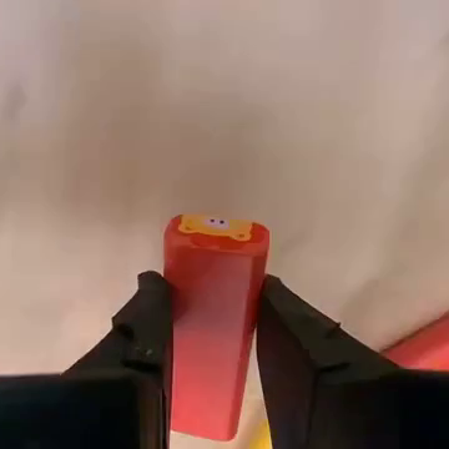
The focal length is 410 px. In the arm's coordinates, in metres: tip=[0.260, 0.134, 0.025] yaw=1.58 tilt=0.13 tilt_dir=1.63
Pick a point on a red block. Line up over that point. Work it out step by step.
Red block: pixel (217, 248)
Going straight down, the gripper lands at: (220, 298)
Gap right in the image ≈ -0.003 m
Gap up in the image ≈ 0.019 m
Image right, in the arm's axes = (cos(yaw), sin(yaw)) = (cos(1.58), sin(1.58)) = (-0.009, 1.000)
Image up, in the arm's axes = (-sin(yaw), cos(yaw)) = (-1.000, -0.009)
Move = gap right * image right + gap up * image up = -0.003 * (-0.009, 1.000) + 0.019 * (-1.000, -0.009) = (-0.019, -0.003) m
New position = tip + move = (0.260, 0.134) + (-0.019, -0.003) = (0.241, 0.131) m
Distance to move = sqrt((-0.019)^2 + (-0.003)^2) = 0.019 m
Already lined up (within 0.02 m)? 0.019 < 0.02, so yes
